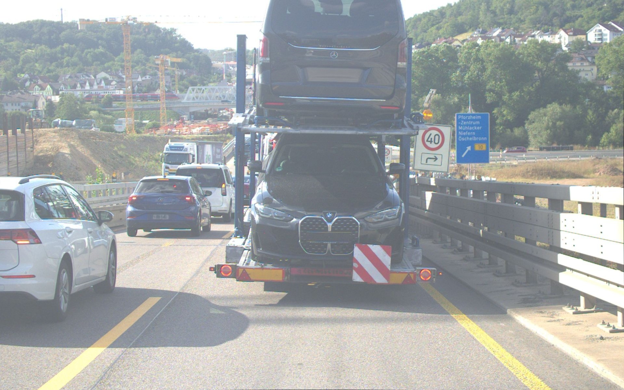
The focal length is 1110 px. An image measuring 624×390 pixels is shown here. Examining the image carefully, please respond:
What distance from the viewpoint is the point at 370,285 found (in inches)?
490

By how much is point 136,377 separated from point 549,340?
402 centimetres

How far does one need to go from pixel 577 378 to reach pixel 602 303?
3.21 metres

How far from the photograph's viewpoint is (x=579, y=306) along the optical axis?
12.1 metres

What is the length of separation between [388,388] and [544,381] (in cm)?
120

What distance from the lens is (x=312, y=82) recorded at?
42.8ft

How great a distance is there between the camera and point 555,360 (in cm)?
914

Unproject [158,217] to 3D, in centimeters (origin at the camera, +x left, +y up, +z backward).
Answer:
(345, -61, -2537)

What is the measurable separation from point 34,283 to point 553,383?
4839mm

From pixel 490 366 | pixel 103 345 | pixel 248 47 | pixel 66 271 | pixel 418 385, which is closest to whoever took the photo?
pixel 418 385

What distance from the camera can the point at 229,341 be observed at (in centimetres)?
1024

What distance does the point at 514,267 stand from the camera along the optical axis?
663 inches

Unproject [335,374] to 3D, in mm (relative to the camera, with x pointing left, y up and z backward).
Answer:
(-193, -1388, -8487)

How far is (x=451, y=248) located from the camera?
2077 centimetres

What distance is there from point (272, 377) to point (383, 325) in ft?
10.2

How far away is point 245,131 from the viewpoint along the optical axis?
13.4 m

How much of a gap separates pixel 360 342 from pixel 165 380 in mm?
2467

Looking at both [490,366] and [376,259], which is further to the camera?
[376,259]

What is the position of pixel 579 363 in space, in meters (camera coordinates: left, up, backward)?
(-2.22, -1.41, -9.15)

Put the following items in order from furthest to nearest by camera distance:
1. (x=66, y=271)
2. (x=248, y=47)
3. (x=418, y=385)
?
(x=248, y=47)
(x=66, y=271)
(x=418, y=385)

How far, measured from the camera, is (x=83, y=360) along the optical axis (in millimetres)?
8973

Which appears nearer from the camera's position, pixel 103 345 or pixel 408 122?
pixel 103 345
